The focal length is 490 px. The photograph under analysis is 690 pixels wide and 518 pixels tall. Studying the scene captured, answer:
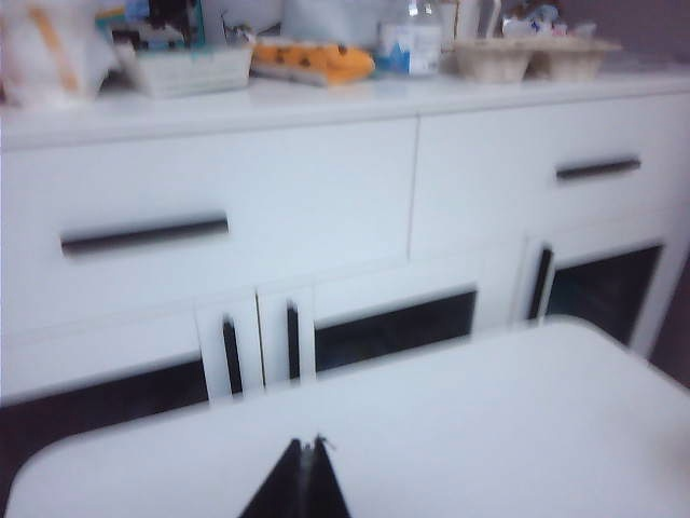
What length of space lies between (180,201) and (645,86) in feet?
2.05

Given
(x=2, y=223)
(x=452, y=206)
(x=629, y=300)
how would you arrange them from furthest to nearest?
1. (x=629, y=300)
2. (x=452, y=206)
3. (x=2, y=223)

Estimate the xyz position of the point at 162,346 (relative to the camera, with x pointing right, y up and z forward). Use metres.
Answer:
(-0.213, -0.096, 0.544)

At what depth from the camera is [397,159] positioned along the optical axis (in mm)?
556

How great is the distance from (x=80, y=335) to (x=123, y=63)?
0.27 m

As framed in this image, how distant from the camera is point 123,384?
55.4cm

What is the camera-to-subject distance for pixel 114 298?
0.50 metres

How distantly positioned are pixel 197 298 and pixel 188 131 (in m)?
0.18

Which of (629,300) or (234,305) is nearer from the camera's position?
(234,305)

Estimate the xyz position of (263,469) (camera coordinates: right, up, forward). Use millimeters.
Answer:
(-91, -210, 493)

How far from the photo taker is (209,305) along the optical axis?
54.4 centimetres

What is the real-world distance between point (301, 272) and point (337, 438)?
18.8cm

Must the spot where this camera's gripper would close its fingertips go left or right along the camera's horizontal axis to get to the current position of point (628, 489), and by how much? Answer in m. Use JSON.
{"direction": "right", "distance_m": 0.271}

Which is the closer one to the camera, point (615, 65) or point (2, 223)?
point (2, 223)

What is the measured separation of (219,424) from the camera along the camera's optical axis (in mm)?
545

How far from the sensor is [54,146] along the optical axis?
411 millimetres

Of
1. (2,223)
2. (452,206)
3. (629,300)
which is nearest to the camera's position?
(2,223)

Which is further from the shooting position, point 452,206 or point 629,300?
point 629,300

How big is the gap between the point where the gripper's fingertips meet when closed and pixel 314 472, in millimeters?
9

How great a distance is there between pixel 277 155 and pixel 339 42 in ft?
1.24

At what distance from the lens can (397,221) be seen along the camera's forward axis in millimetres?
598

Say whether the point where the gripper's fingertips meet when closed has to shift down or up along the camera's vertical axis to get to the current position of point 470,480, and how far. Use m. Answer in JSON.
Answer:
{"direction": "down", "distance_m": 0.177}

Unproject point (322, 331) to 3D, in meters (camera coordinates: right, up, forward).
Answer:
(-0.041, -0.093, 0.633)

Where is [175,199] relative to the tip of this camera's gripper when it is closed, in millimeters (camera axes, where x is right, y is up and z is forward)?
(-163, 97, 378)

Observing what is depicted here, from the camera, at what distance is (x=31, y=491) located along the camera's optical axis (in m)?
0.47

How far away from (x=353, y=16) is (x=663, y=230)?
0.63 m

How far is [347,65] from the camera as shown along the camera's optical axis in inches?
22.86
